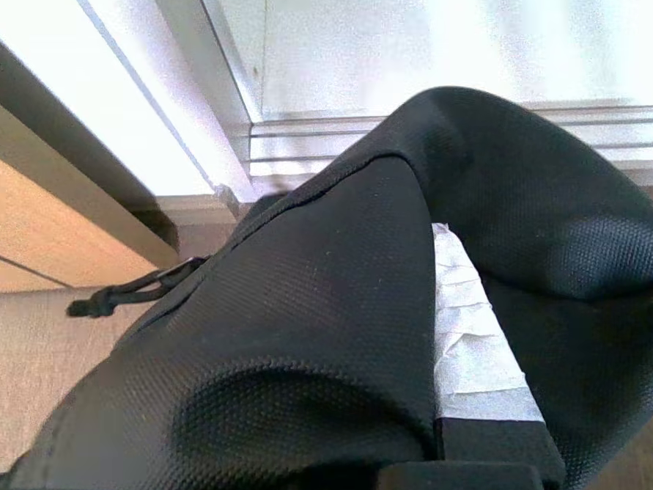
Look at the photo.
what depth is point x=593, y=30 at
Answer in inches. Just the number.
28.1
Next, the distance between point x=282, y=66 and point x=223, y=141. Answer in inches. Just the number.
8.9
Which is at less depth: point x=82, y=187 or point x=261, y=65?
point x=82, y=187
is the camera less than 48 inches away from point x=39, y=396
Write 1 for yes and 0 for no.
1
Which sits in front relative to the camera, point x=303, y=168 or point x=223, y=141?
point x=223, y=141
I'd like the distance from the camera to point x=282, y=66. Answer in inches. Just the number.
29.1
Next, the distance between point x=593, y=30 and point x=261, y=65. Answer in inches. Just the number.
20.1
